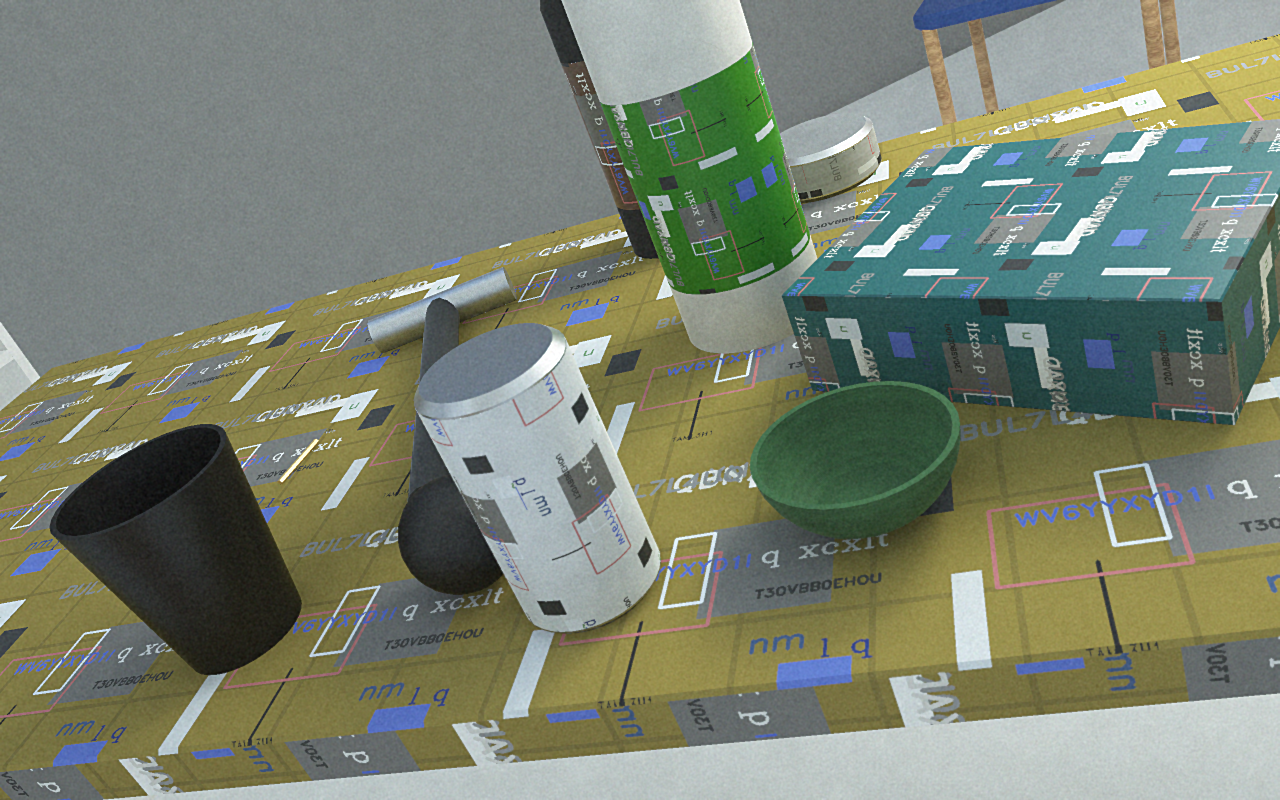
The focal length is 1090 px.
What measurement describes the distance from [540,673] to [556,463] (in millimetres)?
95

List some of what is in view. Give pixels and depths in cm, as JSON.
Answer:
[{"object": "can", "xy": [831, 154], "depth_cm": 76.2}]

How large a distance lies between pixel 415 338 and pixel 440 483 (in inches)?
13.33

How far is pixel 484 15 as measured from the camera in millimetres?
2834

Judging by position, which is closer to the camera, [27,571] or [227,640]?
[227,640]

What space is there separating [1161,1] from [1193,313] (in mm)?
2160

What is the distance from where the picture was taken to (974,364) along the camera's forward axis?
49.5 cm

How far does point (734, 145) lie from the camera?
575 mm

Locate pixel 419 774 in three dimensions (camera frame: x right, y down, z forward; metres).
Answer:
(-0.301, 0.512, 1.494)

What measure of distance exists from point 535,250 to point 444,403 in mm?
507

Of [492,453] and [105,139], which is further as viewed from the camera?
[105,139]

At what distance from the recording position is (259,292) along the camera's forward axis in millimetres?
2901

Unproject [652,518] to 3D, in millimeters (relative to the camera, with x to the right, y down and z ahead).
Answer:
(6, 57, 523)

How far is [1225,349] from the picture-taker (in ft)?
1.373

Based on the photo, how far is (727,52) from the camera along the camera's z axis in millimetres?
559

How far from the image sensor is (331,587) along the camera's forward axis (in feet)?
1.878

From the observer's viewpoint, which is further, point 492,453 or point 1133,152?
point 1133,152

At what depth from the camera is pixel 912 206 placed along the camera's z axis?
1.886 ft
